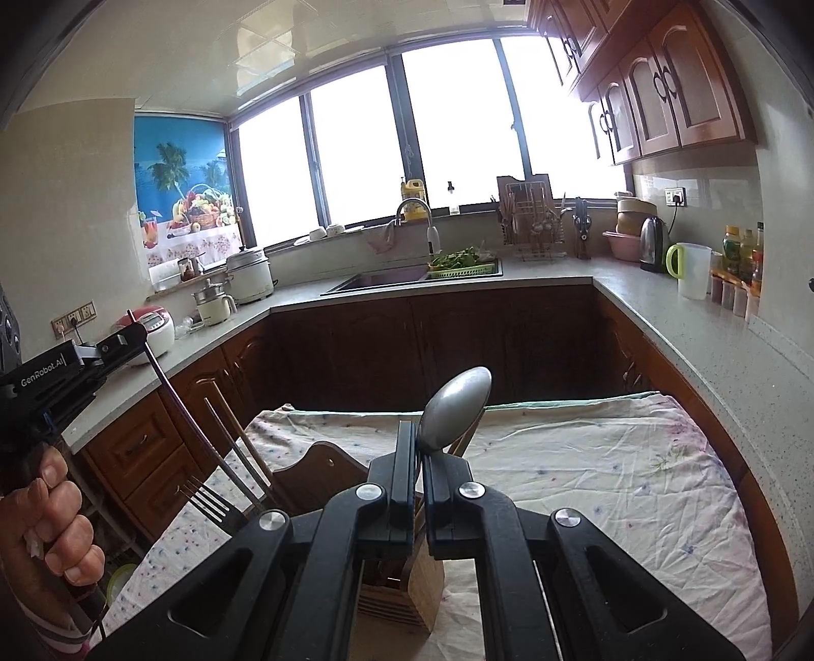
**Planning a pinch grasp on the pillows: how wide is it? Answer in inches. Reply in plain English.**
I can't find the pillows in this picture.

